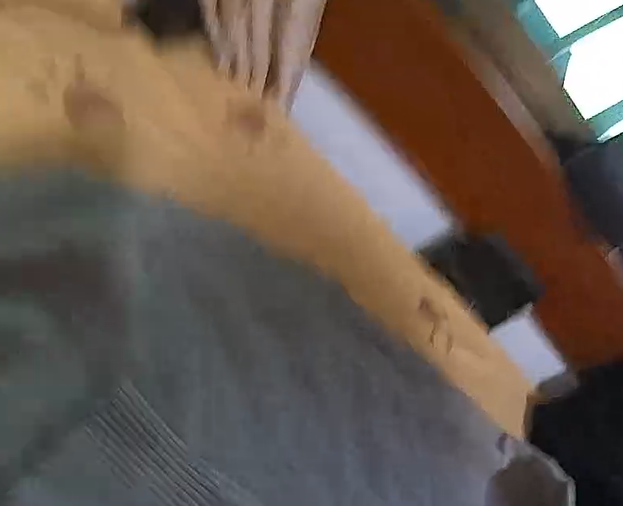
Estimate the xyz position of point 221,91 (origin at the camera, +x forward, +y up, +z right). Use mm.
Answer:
(392, 136, -79)

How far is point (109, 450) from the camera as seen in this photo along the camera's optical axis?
162mm

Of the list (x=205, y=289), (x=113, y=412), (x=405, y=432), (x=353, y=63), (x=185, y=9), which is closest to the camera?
(x=113, y=412)

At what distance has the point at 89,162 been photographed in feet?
0.806

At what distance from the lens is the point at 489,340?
0.503m

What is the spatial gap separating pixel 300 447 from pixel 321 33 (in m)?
0.348

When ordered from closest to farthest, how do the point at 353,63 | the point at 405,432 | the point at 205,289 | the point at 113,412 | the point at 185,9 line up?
the point at 113,412 → the point at 205,289 → the point at 405,432 → the point at 185,9 → the point at 353,63

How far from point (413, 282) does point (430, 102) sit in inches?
6.60

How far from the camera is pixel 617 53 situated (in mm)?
812

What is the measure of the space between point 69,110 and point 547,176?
39.4cm

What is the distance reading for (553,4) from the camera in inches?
32.78

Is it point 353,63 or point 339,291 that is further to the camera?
point 353,63

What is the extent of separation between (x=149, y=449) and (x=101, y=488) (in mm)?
27

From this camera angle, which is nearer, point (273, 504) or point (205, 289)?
point (273, 504)

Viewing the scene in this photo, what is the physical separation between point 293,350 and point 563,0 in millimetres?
943

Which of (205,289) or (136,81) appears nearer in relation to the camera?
(205,289)

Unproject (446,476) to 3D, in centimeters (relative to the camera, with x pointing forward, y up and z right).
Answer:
(29.6, -14.9, 8.8)

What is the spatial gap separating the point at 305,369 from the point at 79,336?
128 millimetres

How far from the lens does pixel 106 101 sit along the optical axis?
0.284 m

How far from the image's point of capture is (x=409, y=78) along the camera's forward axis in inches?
16.42

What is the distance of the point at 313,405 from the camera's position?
25.3 centimetres

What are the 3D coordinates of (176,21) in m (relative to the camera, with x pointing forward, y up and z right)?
(0.341, 0.182, -0.111)

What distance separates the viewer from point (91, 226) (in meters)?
0.207
